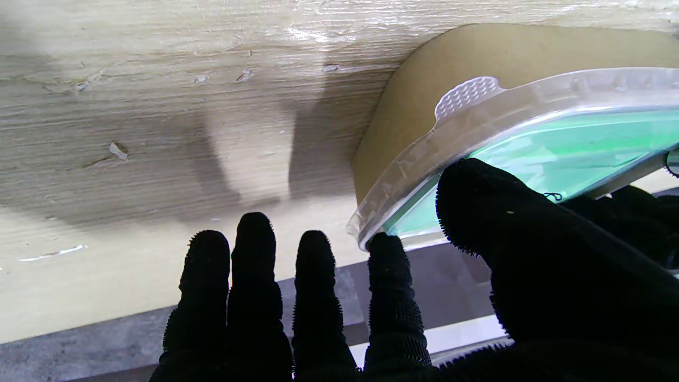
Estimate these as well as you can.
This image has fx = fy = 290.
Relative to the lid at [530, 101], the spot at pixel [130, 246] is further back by 0.106 meters.
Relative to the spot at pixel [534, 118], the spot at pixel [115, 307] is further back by 0.236 meters.
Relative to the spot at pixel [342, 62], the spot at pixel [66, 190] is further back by 0.023 meters.
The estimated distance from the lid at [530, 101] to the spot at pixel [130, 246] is 0.218 meters.
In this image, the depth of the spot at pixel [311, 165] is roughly 0.150 meters.
